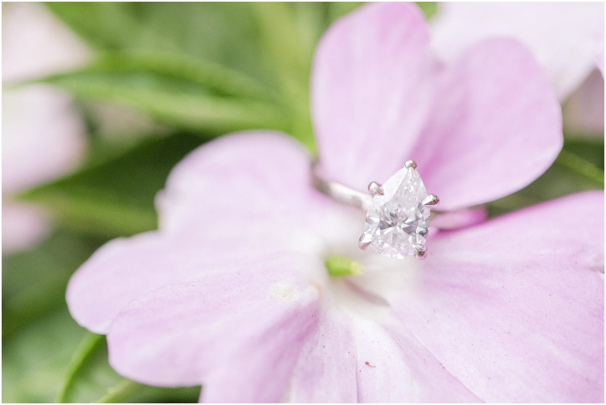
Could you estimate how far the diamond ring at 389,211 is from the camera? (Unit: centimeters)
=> 11.2 cm.
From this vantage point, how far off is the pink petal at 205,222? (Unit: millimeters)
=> 127 mm.
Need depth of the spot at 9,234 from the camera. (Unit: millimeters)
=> 190 mm.
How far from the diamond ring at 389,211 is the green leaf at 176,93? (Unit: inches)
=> 1.9 in.
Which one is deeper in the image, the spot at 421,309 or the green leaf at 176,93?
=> The green leaf at 176,93.
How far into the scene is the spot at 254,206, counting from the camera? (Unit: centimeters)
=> 12.7 cm.
